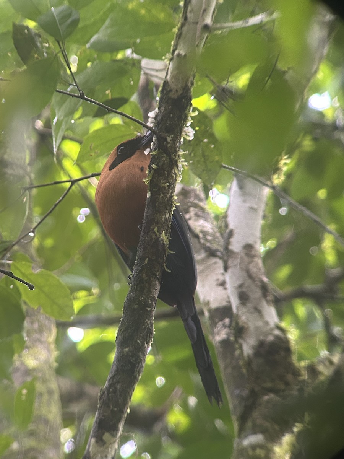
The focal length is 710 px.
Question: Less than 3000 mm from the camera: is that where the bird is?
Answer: yes

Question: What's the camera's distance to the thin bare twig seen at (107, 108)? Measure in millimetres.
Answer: 872

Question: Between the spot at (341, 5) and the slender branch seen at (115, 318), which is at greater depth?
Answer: slender branch seen at (115, 318)

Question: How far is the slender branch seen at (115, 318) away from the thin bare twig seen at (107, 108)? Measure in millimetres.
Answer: 634

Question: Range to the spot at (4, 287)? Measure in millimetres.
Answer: 945

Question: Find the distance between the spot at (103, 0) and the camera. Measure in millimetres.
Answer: 947

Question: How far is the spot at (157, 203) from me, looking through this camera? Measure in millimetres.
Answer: 869

